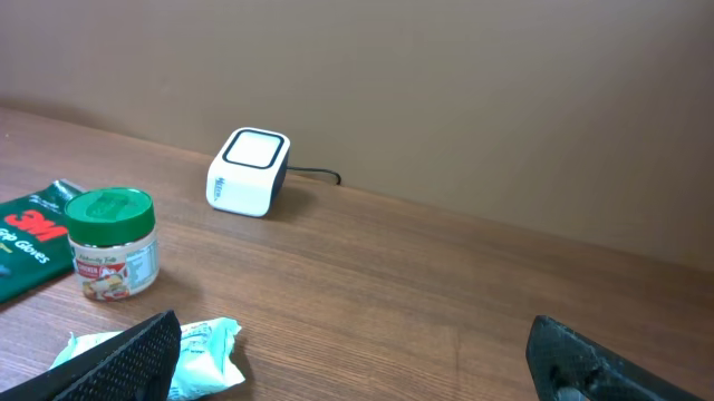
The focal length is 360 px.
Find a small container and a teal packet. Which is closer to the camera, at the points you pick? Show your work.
Small container: pixel (109, 212), depth ≈ 30.2 cm
Teal packet: pixel (206, 373), depth ≈ 23.7 cm
Compare the depths: 23.7 < 30.2
Answer: teal packet
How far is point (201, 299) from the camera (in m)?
0.345
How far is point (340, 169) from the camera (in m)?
0.638
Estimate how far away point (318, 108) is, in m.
0.599
